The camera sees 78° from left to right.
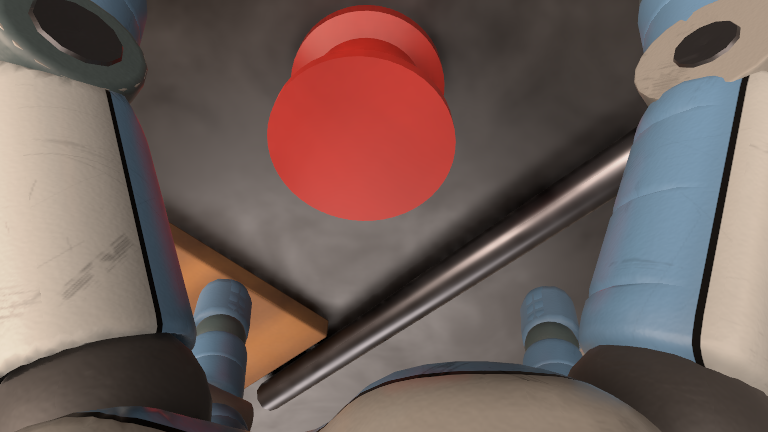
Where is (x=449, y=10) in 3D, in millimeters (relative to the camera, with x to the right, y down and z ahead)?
(26, -83, 190)

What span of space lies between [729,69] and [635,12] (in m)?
0.149

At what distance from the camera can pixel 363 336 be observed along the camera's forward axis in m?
0.294

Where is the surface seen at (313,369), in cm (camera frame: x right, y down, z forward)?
(-4.7, 10.3, 31.7)

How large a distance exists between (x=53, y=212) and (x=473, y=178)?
8.11 inches

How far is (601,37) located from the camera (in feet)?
0.641

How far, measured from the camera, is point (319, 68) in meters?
0.148

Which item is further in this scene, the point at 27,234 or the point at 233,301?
the point at 233,301

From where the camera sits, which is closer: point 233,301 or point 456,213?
point 233,301

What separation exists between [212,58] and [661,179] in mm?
192

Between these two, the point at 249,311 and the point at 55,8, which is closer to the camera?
the point at 55,8

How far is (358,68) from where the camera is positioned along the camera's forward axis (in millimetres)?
148

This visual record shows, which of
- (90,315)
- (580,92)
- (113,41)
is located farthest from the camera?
(580,92)

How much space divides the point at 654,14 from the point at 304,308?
0.846 feet

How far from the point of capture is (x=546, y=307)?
18.0 centimetres

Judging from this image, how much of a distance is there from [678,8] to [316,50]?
0.456 feet

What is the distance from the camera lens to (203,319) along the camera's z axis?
6.85 inches

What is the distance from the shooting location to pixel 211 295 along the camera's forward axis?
0.183 m

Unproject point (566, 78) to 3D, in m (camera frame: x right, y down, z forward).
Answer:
(0.080, -0.060, 0.207)

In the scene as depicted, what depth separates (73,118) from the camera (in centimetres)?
6.1

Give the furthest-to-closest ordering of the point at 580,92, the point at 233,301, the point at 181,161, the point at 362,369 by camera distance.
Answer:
the point at 362,369 > the point at 181,161 > the point at 580,92 > the point at 233,301

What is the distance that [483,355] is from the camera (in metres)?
0.337
